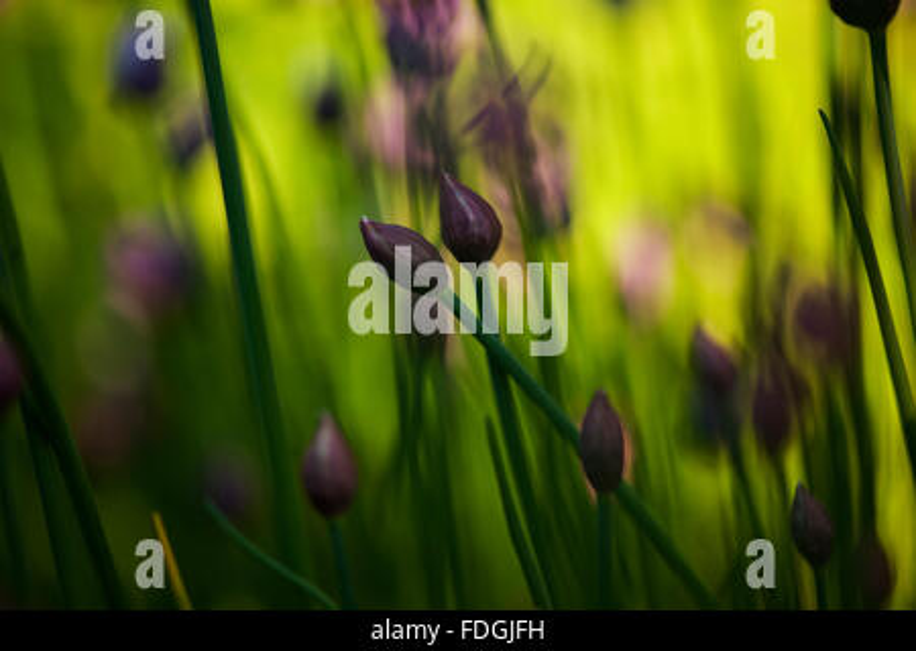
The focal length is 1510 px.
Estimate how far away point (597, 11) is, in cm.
36.3
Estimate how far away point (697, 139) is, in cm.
36.6
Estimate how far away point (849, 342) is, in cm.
31.6
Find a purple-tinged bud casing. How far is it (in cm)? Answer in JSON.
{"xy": [328, 470], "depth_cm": 28.3}
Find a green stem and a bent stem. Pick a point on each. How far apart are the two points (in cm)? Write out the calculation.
Green stem: pixel (518, 456), depth ≈ 27.4 cm
Bent stem: pixel (570, 438), depth ≈ 25.3 cm
Difference across the image ≈ 0.9 cm
Depth difference = 27.4 - 25.3 = 2.1 cm
Distance = sqrt(difference across the image^2 + depth difference^2) = sqrt(0.9^2 + 2.1^2) = 2.3 cm
